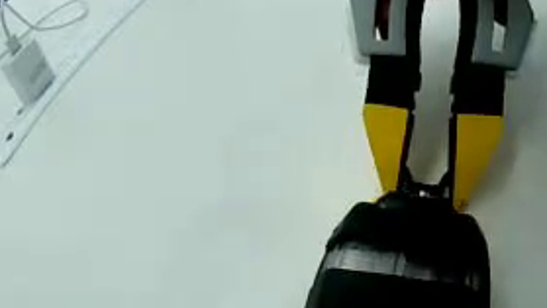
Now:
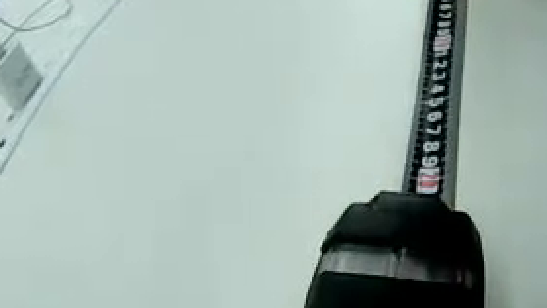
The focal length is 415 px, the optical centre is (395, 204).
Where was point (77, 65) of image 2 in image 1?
[91, 67]
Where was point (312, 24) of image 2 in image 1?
[326, 43]
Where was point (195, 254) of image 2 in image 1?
[199, 252]
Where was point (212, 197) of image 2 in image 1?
[220, 199]
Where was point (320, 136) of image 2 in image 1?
[329, 147]
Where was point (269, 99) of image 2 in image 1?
[281, 110]
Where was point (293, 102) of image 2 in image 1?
[304, 115]
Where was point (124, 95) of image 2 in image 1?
[137, 97]
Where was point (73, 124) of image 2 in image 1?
[84, 122]
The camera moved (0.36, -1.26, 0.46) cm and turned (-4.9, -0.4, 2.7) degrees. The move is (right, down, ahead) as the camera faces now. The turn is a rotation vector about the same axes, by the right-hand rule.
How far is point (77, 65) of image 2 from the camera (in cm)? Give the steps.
In image 1: (91, 67)
Lens distortion: too large to triangulate
Depth ≈ 29.0 cm
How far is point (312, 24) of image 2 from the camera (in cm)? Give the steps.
In image 1: (326, 43)
Lens distortion: too large to triangulate
Depth ≈ 27.7 cm
